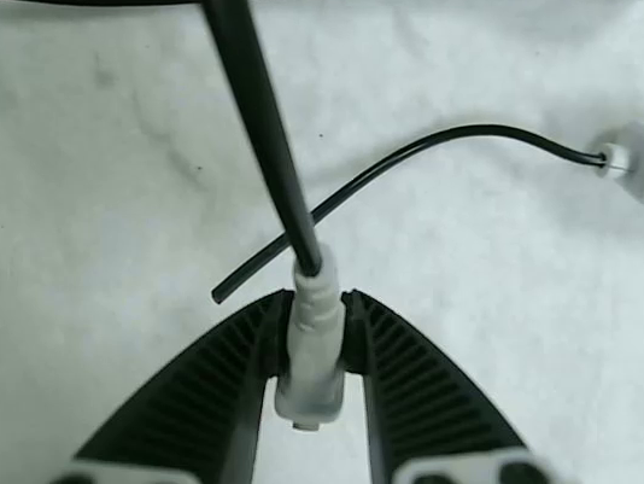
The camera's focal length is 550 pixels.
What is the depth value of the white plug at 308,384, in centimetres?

12.2 cm.

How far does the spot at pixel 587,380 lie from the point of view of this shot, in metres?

0.181 m.

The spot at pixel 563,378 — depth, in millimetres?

181 mm.

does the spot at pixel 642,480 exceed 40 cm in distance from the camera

No.

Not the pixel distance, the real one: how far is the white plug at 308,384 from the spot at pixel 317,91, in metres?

0.086 m.

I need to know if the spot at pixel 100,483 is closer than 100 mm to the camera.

Yes.

